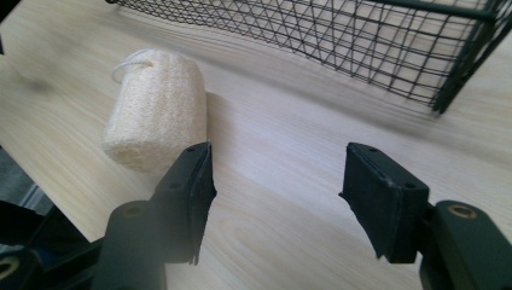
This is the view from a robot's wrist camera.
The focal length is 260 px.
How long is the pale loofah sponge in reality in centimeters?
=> 8.1
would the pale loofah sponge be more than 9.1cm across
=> no
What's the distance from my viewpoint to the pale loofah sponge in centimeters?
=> 15.7
